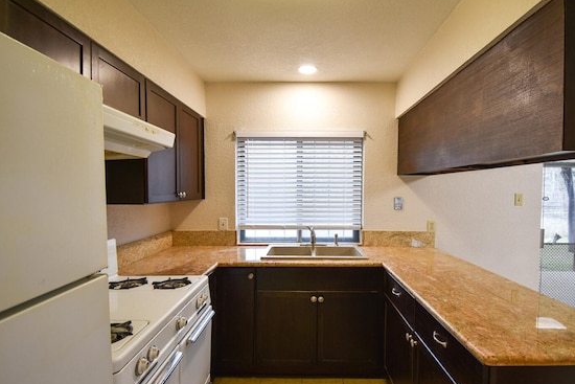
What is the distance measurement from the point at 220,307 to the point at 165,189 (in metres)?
0.92

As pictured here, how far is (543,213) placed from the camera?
2.33 metres

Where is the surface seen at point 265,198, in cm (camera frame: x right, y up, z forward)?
(-21, -6, 277)

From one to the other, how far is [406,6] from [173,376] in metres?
2.17

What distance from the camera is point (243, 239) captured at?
282 centimetres

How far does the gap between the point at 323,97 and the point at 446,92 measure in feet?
3.85

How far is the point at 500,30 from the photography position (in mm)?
1211

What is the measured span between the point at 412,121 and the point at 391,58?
0.51 m

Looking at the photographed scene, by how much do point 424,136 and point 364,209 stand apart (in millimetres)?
890

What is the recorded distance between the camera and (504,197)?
246 cm

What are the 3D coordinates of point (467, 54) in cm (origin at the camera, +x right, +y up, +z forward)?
(92, 69, 145)

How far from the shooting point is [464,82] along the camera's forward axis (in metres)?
1.51

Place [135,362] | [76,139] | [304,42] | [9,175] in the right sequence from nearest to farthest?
[9,175] → [76,139] → [135,362] → [304,42]

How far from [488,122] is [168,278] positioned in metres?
1.86

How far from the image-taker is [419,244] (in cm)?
259

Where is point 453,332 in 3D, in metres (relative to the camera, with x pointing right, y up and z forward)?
(0.63, -0.53, 1.05)

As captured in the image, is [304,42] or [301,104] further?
[301,104]

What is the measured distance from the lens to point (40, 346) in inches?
21.0

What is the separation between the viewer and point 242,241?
280cm

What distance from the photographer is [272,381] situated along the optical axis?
2.09m

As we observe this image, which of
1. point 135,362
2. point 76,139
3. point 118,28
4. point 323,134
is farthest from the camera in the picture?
point 323,134

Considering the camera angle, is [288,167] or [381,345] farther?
[288,167]
